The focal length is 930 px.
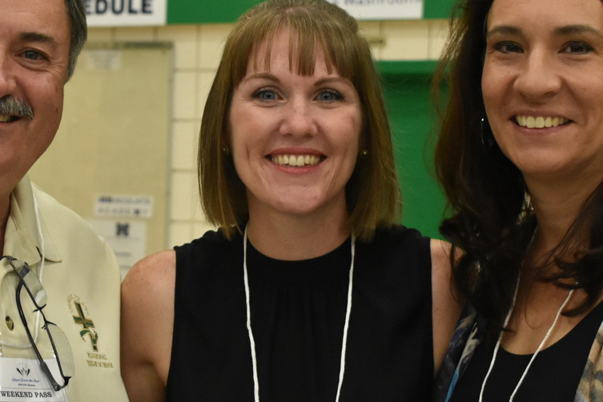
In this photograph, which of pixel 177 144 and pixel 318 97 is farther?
pixel 177 144

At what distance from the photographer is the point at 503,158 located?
2.05m

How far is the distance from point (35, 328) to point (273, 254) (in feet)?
1.85

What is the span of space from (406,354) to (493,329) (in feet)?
0.63

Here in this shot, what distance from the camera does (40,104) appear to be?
1734 mm

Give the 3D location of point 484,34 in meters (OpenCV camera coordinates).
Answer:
(0.39, -0.35, 1.97)

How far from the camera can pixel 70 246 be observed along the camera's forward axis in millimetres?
1995

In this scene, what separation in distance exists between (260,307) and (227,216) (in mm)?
250

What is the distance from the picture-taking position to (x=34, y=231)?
1.86 metres

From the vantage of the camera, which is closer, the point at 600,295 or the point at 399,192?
the point at 600,295

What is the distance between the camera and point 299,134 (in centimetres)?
190

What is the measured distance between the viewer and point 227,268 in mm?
2072

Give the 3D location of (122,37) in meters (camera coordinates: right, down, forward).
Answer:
(-0.85, -0.78, 4.35)

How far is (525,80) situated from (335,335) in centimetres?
65

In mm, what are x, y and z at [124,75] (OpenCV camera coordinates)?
(-835, -591, 4335)

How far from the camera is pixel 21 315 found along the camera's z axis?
168 centimetres

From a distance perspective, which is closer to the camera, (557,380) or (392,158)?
(557,380)

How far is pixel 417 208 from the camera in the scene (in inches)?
164

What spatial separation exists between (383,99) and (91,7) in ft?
8.75

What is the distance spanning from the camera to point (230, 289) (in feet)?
6.68

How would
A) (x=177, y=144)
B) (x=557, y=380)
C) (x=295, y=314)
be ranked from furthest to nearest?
(x=177, y=144) > (x=295, y=314) > (x=557, y=380)

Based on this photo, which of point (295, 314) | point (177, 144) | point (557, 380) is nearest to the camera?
point (557, 380)

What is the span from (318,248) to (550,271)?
505 mm
